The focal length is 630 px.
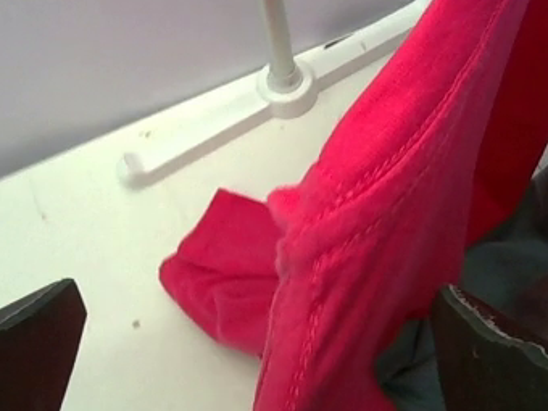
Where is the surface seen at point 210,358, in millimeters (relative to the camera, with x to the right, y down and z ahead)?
(-54, 131, 538)

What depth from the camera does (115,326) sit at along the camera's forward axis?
56.8 centimetres

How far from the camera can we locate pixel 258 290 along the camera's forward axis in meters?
0.509

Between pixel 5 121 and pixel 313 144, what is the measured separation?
12.04 inches

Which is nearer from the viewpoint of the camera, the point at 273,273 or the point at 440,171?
the point at 440,171

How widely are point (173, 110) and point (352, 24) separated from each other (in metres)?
0.215

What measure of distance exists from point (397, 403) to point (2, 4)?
1.478ft

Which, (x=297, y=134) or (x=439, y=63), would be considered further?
(x=297, y=134)

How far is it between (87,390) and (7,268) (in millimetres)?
159

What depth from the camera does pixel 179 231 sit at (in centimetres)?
60.4

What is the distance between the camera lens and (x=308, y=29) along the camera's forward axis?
0.677 metres

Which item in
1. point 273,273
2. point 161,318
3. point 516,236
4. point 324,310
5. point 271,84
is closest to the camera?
point 324,310

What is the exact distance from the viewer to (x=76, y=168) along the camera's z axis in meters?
0.661

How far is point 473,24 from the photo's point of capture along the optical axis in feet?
0.483

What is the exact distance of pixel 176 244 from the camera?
1.959 ft

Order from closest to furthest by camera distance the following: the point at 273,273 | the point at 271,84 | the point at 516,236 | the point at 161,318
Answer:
1. the point at 516,236
2. the point at 273,273
3. the point at 161,318
4. the point at 271,84

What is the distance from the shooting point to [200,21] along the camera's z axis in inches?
24.33

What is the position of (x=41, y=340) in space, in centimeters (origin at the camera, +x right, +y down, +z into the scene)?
(-4.6, 2.7, 12.4)

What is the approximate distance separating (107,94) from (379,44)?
0.932 feet

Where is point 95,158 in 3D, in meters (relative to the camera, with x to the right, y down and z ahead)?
(-0.186, -0.048, 0.663)

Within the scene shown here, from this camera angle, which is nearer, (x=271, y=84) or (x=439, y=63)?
(x=439, y=63)

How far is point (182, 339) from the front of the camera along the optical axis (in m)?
0.551
